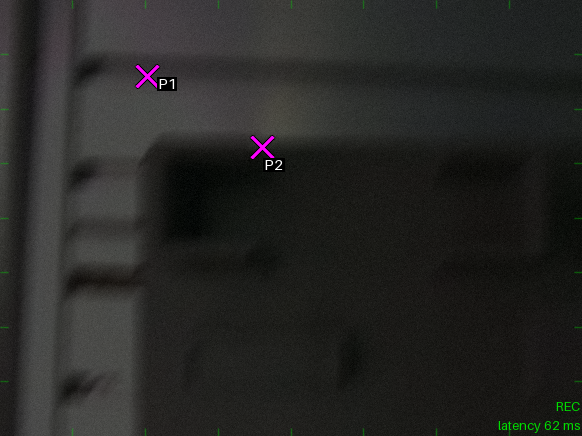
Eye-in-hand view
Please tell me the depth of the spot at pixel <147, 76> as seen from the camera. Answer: The image puts the spot at pixel <147, 76> at a depth of 32.2 centimeters.
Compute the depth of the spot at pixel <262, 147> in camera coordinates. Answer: Measured from the camera, the spot at pixel <262, 147> is 30.4 centimeters away.
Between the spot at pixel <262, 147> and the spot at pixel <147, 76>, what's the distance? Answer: Measured in 3D, the distance from the spot at pixel <262, 147> to the spot at pixel <147, 76> is 5.5 centimeters.
